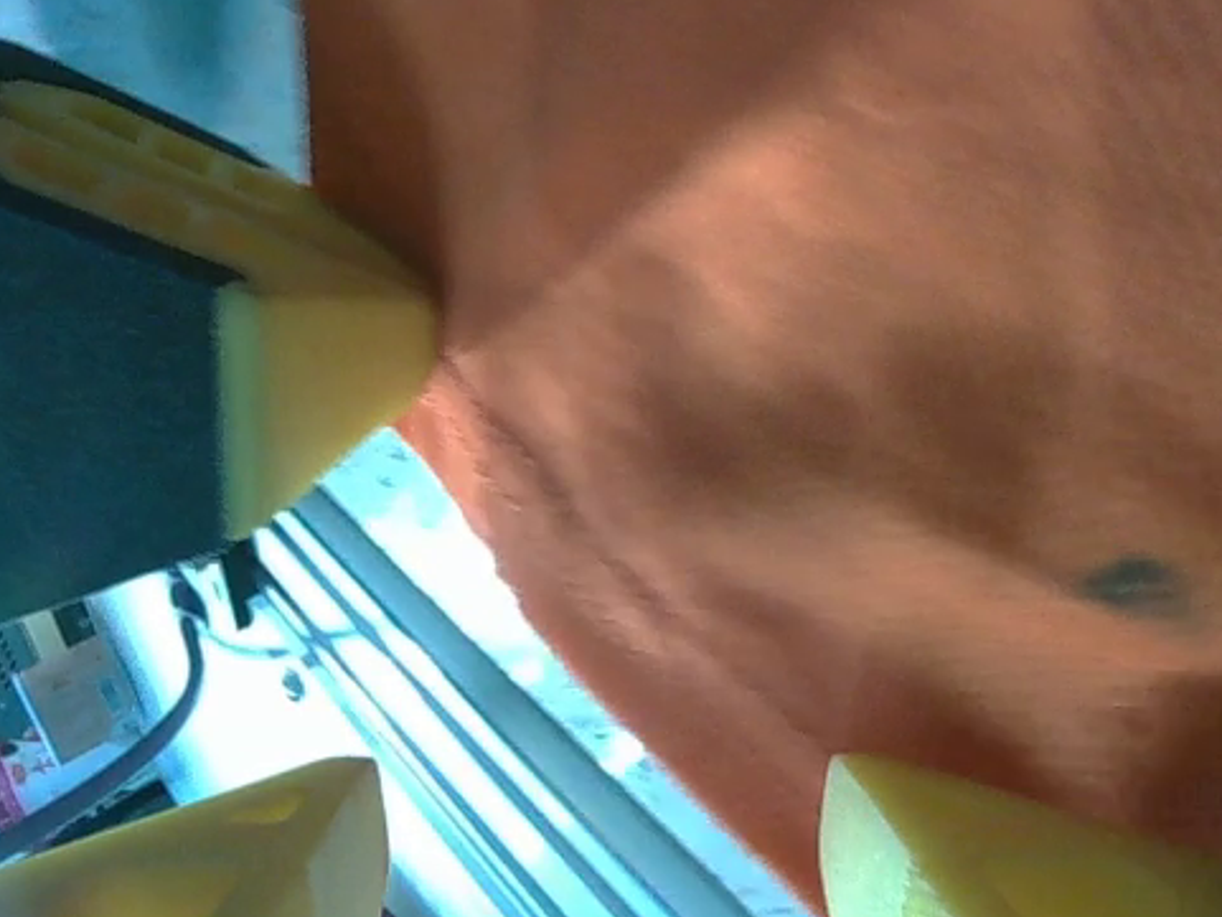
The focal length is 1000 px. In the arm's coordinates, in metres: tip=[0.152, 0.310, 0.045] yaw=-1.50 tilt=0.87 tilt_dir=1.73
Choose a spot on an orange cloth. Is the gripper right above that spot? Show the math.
Orange cloth: pixel (893, 196)
Spot straight below the gripper: (833, 642)
Gap right in the picture ≈ 0.000 m
Gap up in the picture ≈ 0.051 m
Picture right, in the arm's axes = (cos(yaw), sin(yaw)) = (cos(-1.50), sin(-1.50)) = (0.071, -0.997)
Picture up, in the arm's axes = (-sin(yaw), cos(yaw)) = (0.997, 0.071)
Move = gap right × picture right + gap up × picture up = 0.000 × (0.071, -0.997) + 0.051 × (0.997, 0.071) = (0.051, 0.004) m
New position = tip + move = (0.152, 0.310) + (0.051, 0.004) = (0.203, 0.314) m
Distance to move = √(0.051² + 0.004²) = 0.051 m
Lined up (within 0.02 m)? 0.051 ≥ 0.02, so no
